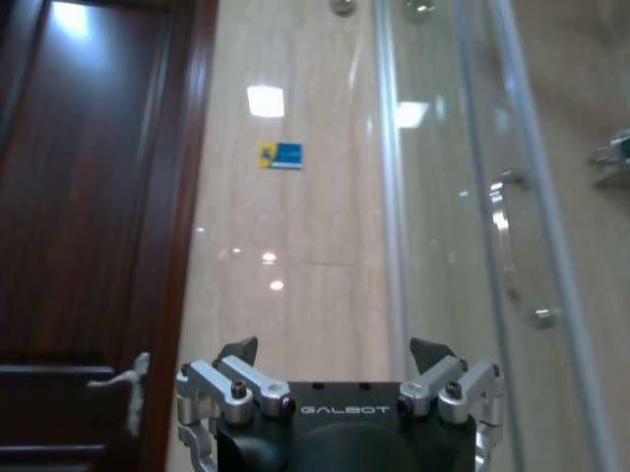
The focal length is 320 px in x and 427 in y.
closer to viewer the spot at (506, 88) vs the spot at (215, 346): spot at (506, 88)
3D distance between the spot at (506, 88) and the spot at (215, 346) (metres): 0.715
